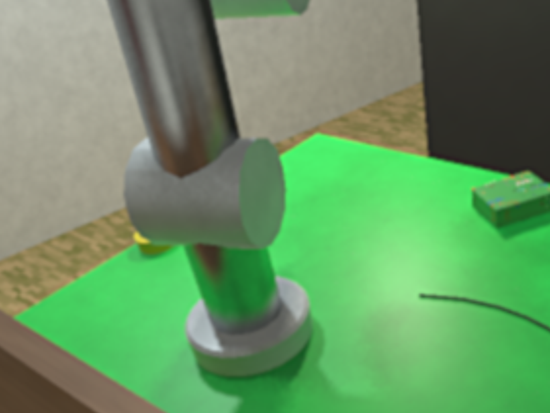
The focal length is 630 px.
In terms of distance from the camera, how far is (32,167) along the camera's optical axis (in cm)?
282.5

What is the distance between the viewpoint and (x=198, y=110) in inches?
21.67

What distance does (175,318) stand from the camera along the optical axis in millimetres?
765

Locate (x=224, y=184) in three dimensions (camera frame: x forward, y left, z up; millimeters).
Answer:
(558, 41, 17)

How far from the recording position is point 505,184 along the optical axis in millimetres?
819

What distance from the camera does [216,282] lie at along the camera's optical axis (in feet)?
2.05

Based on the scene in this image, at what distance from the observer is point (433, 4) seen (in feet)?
4.18

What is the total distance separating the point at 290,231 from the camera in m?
0.88

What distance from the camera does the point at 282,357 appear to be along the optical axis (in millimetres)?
647

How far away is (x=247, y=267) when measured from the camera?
621mm

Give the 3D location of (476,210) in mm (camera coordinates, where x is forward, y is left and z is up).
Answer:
(832, -276, -4)

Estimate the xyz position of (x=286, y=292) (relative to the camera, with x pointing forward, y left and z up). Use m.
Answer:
(0.703, -0.014, -0.097)
